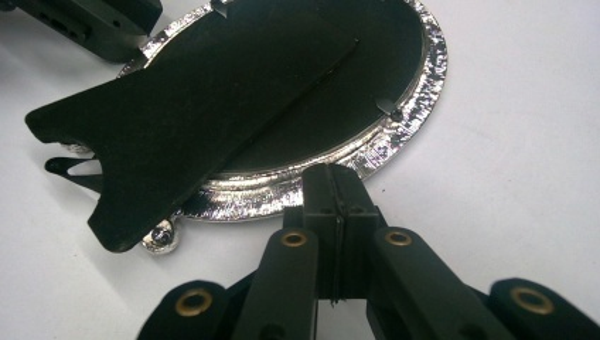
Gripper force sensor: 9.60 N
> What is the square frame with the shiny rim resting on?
The frame is oval rather than square, and it rests on a plain white surface.
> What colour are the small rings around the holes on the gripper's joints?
The small rings are a brassy gold colour.
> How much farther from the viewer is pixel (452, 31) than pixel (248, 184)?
6.1cm
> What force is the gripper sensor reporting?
9.60 N
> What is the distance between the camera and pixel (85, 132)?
10.7cm
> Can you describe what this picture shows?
A dark robotic gripper is next to an oval frame with a shiny silver rim, which lies face down on a white surface with its black back and stand showing.
